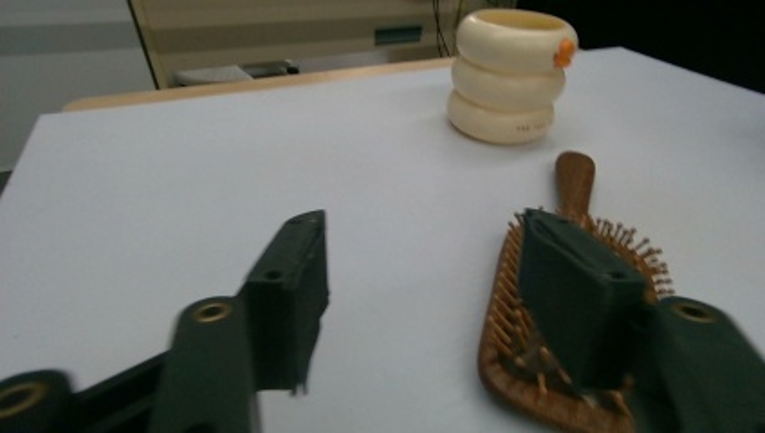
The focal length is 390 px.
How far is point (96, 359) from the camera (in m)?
0.181
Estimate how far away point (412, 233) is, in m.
0.262
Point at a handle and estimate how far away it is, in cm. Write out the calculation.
Position in the image: (574, 165)
Edge pixels: (558, 186), (592, 186)
Size in pixels = 592 - 558 = 34 px
Physical size ≈ 2.5 cm
Depth = focal length · physical size / size in pixels = 390 · 2.5 / 34 = 28.7 cm
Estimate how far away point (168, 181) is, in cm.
29.7
